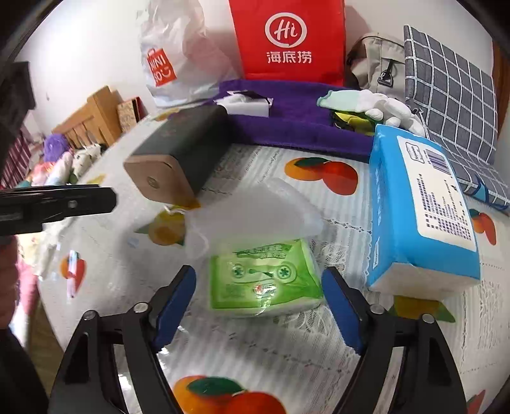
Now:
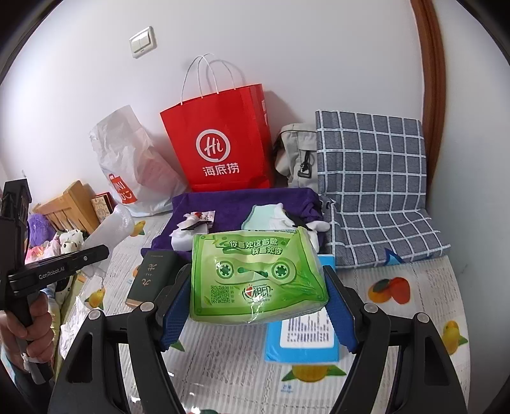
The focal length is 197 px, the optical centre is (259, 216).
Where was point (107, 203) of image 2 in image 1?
[134, 109]
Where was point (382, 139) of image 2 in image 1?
[464, 76]
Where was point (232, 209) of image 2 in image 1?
[296, 100]
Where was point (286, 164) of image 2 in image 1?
[364, 70]
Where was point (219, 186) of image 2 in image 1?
[282, 76]
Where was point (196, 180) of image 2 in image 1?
[254, 68]
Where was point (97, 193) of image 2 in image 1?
[125, 99]
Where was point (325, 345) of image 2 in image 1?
[469, 246]
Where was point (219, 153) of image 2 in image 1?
[292, 39]
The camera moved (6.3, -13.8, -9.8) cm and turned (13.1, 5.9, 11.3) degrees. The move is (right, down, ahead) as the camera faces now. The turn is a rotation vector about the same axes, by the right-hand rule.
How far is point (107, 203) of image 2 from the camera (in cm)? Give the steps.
In image 1: (134, 109)
Lens distortion: too large to triangulate
Depth by eye ≈ 73.3 cm
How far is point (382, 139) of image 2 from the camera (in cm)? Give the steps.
In image 1: (464, 76)
Lens distortion: too large to triangulate
Depth by eye ≈ 32.5 cm
